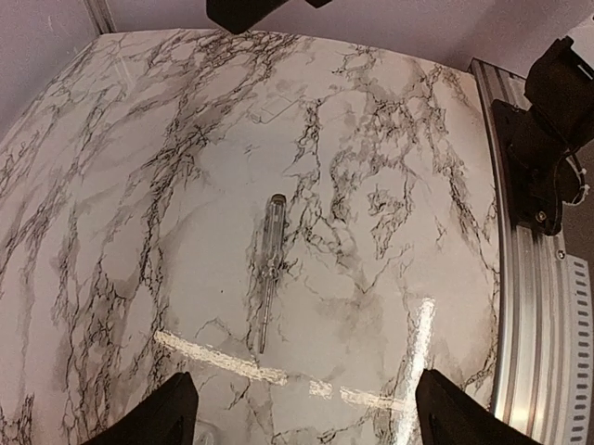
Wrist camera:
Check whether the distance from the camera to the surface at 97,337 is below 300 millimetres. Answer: yes
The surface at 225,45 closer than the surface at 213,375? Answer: no
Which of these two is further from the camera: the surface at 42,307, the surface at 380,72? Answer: The farther one is the surface at 380,72.
